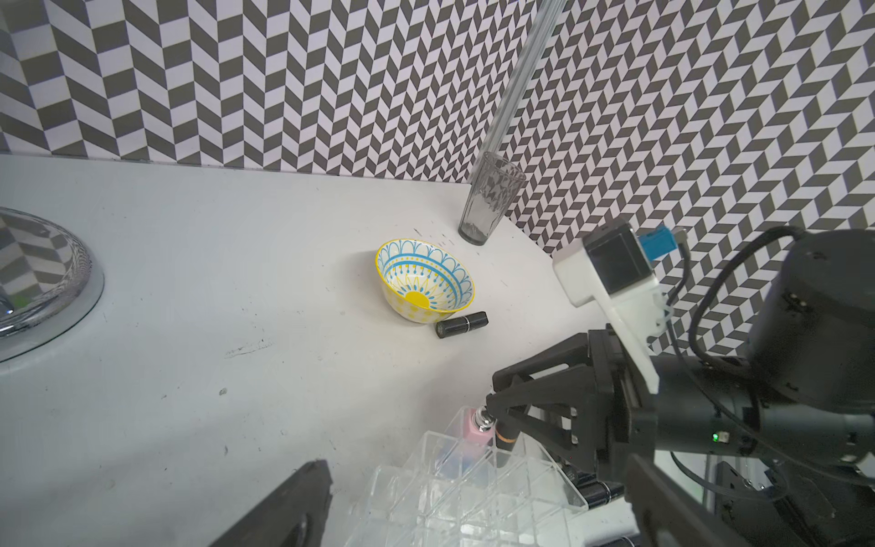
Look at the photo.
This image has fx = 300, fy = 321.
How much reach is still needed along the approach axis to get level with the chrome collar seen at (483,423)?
103 millimeters
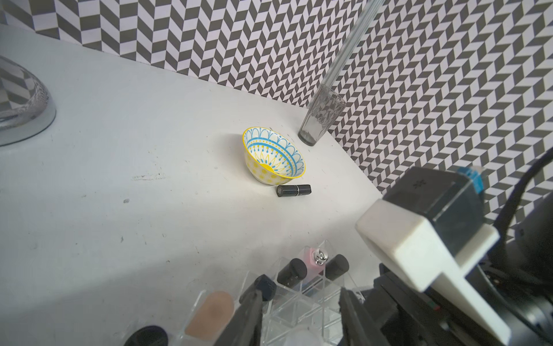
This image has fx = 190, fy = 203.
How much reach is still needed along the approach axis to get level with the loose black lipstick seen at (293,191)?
260 millimeters
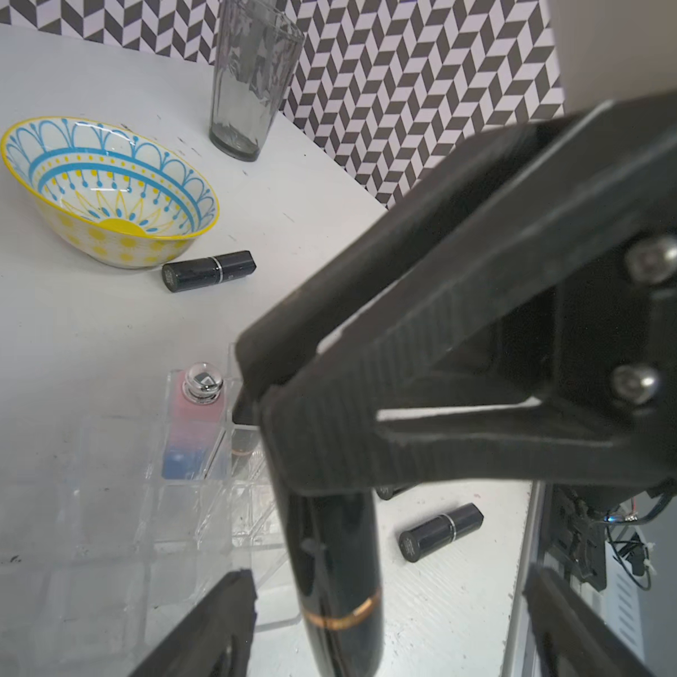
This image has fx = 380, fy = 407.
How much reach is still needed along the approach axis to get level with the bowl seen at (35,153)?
216 millimeters
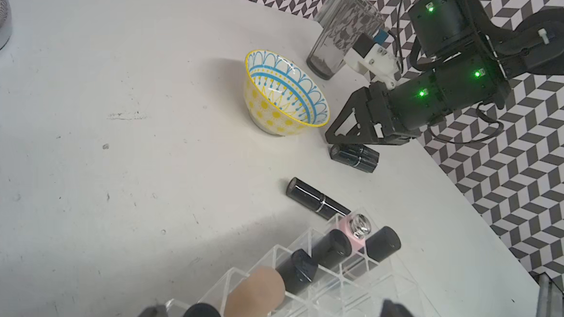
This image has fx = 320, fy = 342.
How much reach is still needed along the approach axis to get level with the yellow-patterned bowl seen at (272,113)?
269 millimeters
